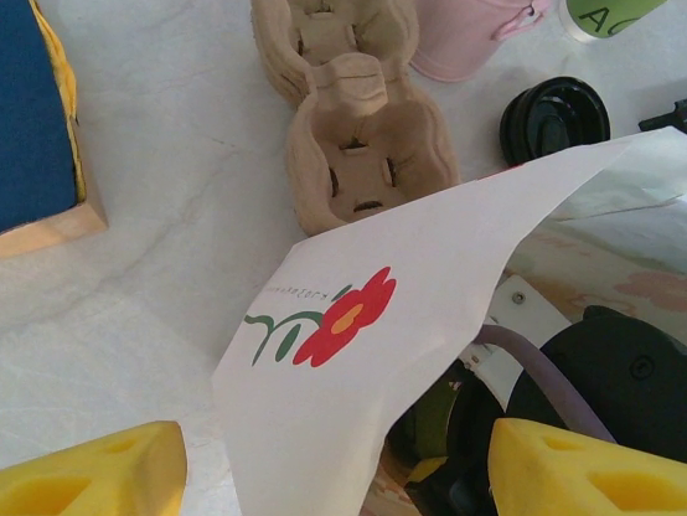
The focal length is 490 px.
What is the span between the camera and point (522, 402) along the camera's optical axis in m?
0.15

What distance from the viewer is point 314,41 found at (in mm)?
360

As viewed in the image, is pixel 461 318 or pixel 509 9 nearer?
pixel 461 318

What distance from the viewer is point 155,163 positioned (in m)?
0.36

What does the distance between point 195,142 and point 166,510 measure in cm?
32.4

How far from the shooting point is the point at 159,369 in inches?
12.97

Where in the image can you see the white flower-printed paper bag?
[352,360]

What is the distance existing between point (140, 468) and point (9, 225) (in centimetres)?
26.9

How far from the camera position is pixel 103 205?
342 mm

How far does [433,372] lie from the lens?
0.10 metres

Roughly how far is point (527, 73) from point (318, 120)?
0.26 m

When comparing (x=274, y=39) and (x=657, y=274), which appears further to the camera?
(x=274, y=39)

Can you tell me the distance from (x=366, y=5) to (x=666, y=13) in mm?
382

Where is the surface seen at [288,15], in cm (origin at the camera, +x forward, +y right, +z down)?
(31.8, -3.6, -15.9)

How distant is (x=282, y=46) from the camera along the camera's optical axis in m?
0.31

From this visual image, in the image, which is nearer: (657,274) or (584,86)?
(657,274)

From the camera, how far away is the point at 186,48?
0.38 metres

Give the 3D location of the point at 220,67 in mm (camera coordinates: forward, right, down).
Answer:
(386, -98, -152)
